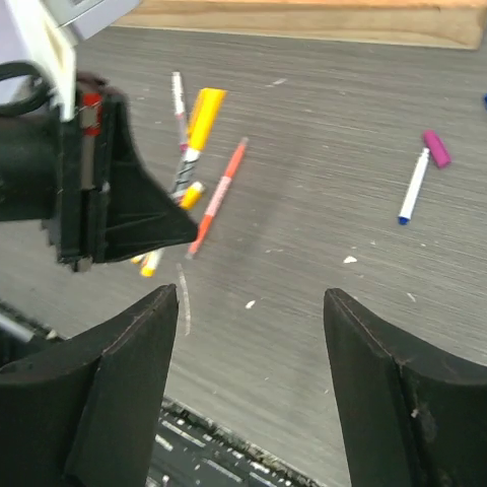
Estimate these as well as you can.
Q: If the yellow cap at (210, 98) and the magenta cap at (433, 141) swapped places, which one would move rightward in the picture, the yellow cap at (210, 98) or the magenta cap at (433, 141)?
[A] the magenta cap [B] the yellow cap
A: B
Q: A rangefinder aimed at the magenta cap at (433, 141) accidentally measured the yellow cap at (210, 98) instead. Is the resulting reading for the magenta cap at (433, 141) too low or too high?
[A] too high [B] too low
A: B
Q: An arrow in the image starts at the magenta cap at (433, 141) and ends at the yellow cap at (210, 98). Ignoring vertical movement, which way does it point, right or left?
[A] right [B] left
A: B
